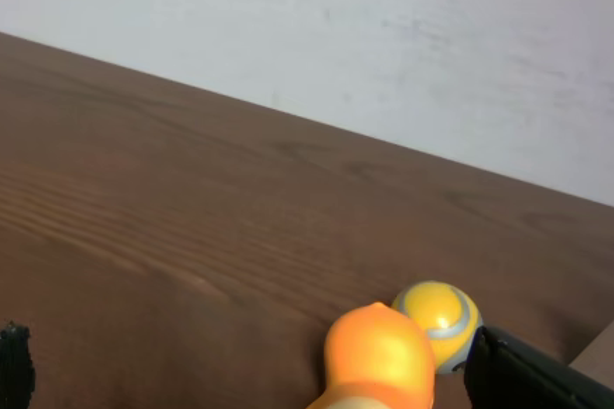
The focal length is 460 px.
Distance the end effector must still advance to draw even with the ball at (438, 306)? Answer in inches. 5.9 inches
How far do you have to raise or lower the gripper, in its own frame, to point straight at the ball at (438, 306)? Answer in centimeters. 11.6 centimeters down
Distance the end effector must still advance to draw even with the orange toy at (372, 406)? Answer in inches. 2.7 inches
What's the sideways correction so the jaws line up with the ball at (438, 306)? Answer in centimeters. 12.1 centimeters right
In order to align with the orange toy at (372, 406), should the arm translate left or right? right
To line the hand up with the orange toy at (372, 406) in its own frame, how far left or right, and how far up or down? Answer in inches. 2.3 inches right, 4.1 inches down
